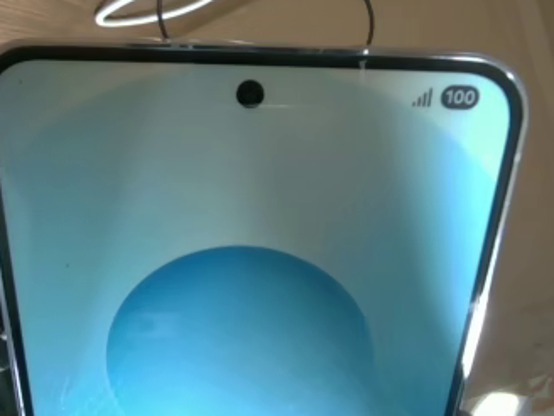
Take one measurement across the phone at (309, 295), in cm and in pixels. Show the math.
Physical span: about 6.8 cm
Edge pixels: (2, 295), (485, 295)
Span in pixels = 485 - 2 = 483 px
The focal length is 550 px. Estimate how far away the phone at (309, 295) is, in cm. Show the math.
Depth = focal length * physical span / span in pixels = 550 * 6.8 / 483 = 7.7 cm
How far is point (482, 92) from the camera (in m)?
0.07
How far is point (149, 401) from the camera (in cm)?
8.3
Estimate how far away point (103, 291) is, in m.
0.08
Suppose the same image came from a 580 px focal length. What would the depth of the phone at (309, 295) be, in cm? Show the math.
Depth = focal length * physical span / span in pixels = 580 * 6.8 / 483 = 8.2 cm
